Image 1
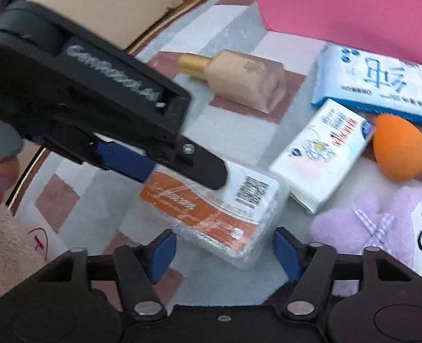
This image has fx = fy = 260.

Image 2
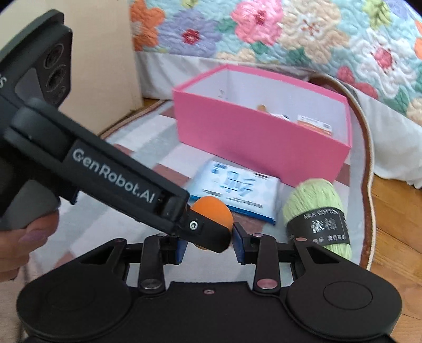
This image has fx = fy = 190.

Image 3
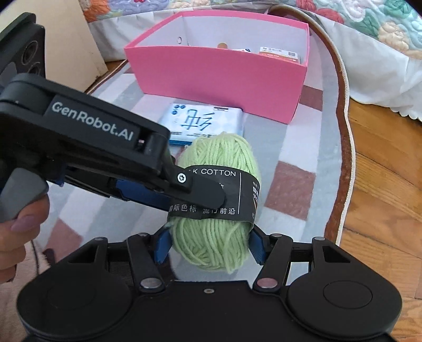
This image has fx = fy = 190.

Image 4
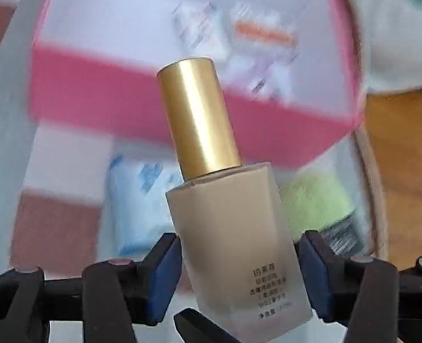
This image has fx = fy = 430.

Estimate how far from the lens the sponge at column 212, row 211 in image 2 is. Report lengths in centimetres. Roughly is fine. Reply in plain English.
It's roughly 12cm from the lens.
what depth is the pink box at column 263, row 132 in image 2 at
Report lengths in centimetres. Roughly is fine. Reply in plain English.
It's 25cm away.
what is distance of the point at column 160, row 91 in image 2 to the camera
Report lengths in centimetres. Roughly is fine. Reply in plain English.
It's about 49cm away.
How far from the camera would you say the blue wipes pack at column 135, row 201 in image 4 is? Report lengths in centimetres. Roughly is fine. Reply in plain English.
Depth: 35cm.
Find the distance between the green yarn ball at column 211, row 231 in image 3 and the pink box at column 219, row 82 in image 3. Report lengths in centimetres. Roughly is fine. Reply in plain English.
That's roughly 22cm.
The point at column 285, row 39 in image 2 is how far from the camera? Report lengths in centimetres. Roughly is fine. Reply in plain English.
Estimated at 32cm.
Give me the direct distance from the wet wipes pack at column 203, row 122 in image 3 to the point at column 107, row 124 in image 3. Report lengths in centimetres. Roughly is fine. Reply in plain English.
Somewhere around 22cm.
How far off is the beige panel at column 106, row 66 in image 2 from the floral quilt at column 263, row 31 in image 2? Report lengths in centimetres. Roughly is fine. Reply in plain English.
I'd say 37cm.
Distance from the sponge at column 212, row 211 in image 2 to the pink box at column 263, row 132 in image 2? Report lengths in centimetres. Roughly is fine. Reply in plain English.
Just about 17cm.
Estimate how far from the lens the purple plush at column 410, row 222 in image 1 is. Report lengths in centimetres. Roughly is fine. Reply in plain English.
Maybe 11cm.
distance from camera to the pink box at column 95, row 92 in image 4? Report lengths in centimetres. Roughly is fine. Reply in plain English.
Approximately 32cm.
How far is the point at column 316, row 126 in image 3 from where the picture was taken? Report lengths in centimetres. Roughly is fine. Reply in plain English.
Maybe 27cm.
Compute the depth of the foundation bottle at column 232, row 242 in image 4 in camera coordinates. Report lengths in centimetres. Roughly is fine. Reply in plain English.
14cm or so.
